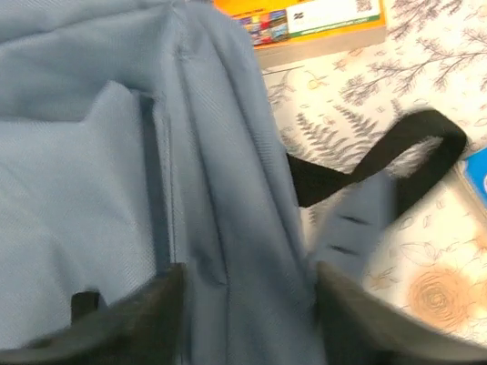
> Sideways move to line up with the bag at 78,168, please. Measure in cm.
7.0 left
> Moving forward 40 centimeters along where it's aimed, does the hand stay short of the black shoulder strap at 421,125? (Y/N)
N
> how far in front of the tool tip is the bag at 78,168, along the approach
Measure in cm.
3.8
> how much left or right till im lined up with the black shoulder strap at 421,125
Measure in cm.
12.2 right
